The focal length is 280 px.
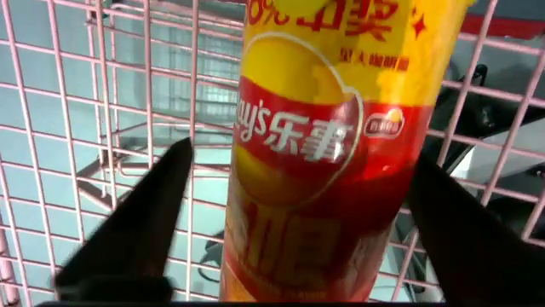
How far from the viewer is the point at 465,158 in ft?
1.699

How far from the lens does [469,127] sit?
55.8cm

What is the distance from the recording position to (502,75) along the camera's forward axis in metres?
0.628

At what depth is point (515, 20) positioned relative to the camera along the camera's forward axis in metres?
0.500

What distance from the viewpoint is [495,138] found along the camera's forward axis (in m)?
0.498

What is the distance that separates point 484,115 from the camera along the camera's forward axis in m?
0.544

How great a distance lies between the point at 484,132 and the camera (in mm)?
518

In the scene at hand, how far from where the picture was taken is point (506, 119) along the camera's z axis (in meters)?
0.521
